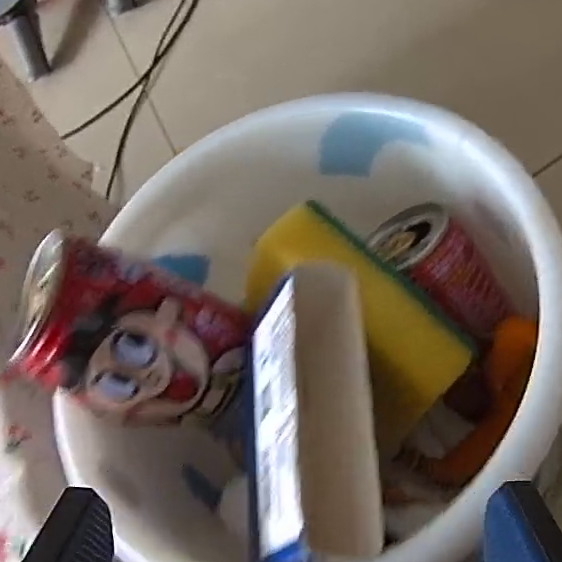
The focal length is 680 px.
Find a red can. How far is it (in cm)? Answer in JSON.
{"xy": [124, 334], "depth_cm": 23.8}
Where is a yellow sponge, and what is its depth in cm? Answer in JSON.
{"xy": [418, 352], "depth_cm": 23.7}
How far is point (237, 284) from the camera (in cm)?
31.3
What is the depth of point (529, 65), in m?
0.50
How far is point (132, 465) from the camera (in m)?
0.24
